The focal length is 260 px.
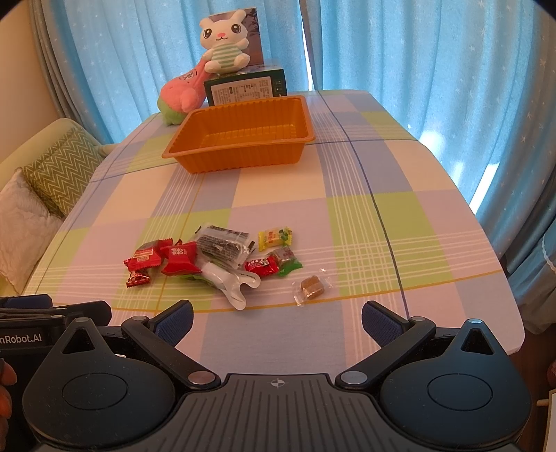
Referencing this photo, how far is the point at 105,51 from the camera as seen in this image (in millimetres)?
820

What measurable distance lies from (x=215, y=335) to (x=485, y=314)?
31.4cm

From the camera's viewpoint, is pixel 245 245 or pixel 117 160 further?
pixel 117 160

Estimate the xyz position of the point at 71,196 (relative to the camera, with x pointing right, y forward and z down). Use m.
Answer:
(-0.990, 0.953, -0.213)

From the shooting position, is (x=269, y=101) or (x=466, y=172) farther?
(x=466, y=172)

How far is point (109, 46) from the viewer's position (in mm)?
798

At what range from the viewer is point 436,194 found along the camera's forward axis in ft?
1.203

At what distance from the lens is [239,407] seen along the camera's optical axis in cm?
4.7

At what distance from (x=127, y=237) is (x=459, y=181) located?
1137 mm

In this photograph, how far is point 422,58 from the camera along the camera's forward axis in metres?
0.601

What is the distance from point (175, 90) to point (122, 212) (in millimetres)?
416

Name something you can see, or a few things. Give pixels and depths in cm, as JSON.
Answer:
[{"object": "white plush rabbit", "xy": [224, 43], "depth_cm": 50.1}, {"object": "yellow candy", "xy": [275, 238], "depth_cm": 32.4}]

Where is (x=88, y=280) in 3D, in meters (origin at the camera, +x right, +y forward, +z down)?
(-0.297, 0.328, 0.062)

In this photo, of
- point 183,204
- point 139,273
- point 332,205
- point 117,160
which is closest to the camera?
point 139,273

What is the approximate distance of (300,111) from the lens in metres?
0.502

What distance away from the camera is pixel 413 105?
748 mm

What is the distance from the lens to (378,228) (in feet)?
1.100

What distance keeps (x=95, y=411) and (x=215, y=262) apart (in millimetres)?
274
